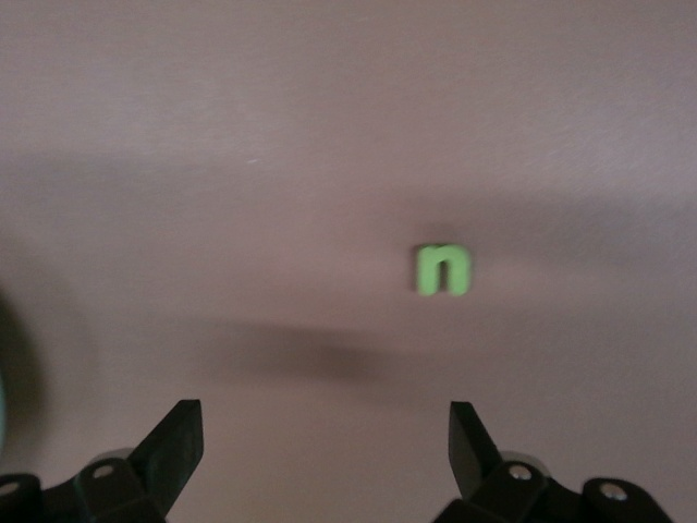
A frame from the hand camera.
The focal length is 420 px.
The depth of the surface at <363, 312> is 8.5 inches.
The depth of the surface at <420, 233> is 8.1 inches.
The depth of the surface at <608, 371> is 8.4 inches.
The depth of the surface at <369, 436> is 9.1 inches.
The depth of the surface at <383, 345> is 8.6 inches.
The depth of the surface at <537, 53> is 7.3 inches.
The depth of the surface at <330, 203> is 8.1 inches.
The direct distance between the surface at <363, 312> and the surface at <369, 436> works out to 2.8 inches.
